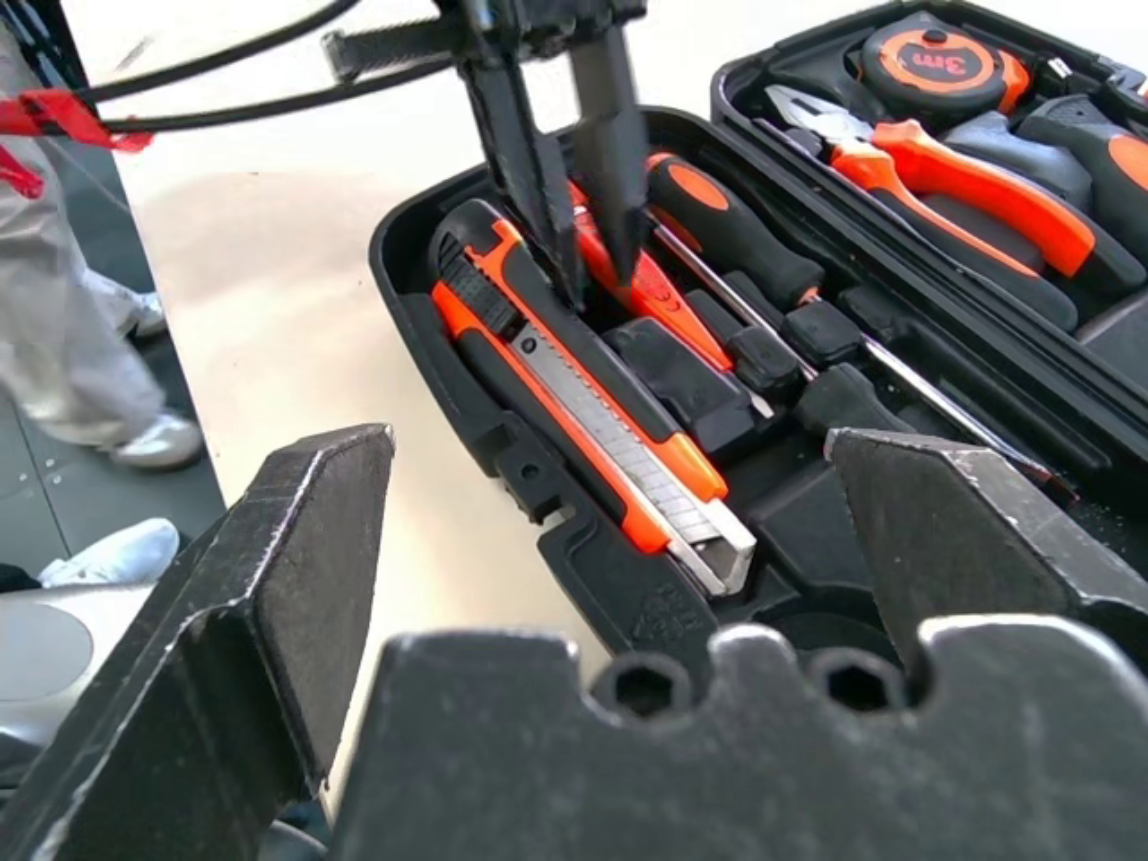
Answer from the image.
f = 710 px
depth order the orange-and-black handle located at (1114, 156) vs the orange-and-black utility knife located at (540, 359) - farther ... The orange-and-black handle.
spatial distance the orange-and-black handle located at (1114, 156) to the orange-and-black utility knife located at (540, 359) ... 200 mm.
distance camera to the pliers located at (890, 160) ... 233 mm.
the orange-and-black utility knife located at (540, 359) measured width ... 28 mm.
